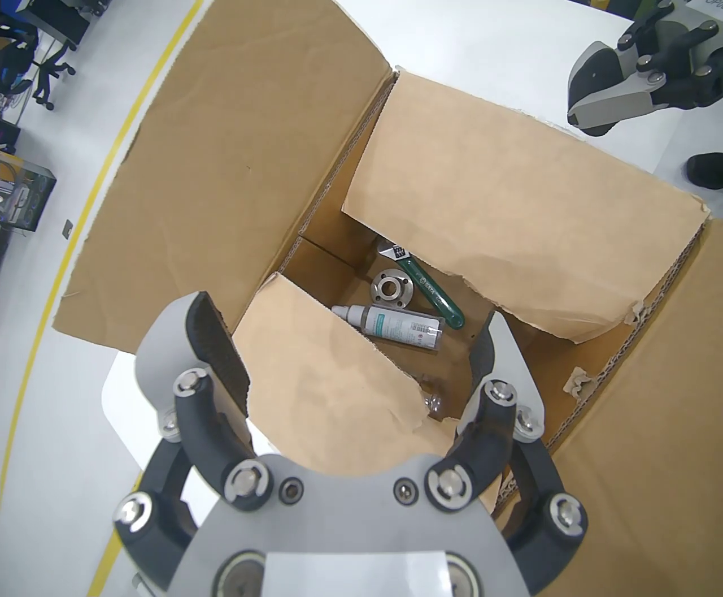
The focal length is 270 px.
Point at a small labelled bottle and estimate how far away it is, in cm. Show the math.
Location: (399, 327)
Edge pixels: (382, 339), (389, 308)
Size in pixels = sqrt((389 - 382)^2 + (339 - 308)^2) = 32 px
Actual size: about 3.7 cm
Distance = focal length * actual size / size in pixels = 270 * 3.7 / 32 = 31.2 cm
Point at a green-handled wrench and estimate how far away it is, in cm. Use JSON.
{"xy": [431, 290], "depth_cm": 32.7}
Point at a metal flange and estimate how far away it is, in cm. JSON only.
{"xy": [392, 288], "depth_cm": 35.0}
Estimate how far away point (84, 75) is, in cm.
189.1
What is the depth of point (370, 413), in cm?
18.8
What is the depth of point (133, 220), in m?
0.187
